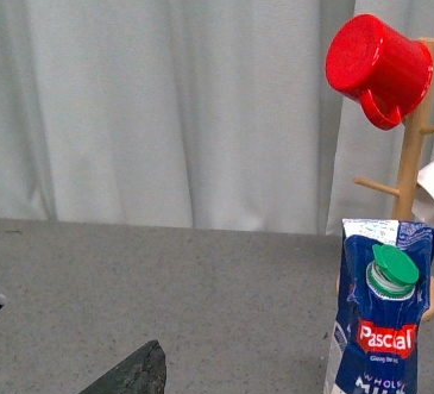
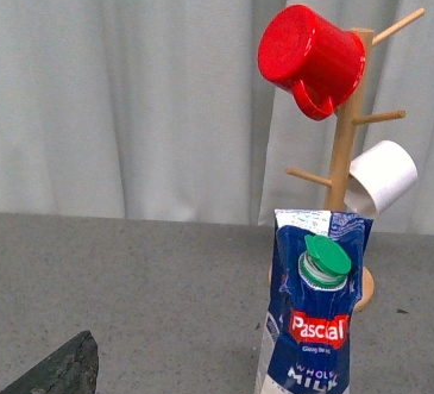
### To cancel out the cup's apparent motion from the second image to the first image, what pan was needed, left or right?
right

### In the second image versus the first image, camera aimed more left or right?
right

